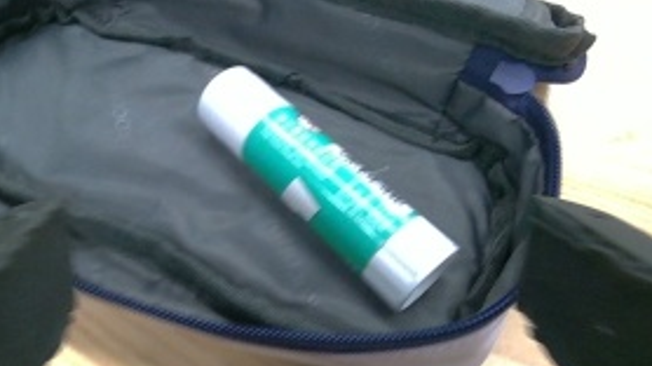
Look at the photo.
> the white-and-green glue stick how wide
~2.3 cm
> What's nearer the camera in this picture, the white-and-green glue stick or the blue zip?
The white-and-green glue stick
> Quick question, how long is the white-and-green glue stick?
~9.9 cm
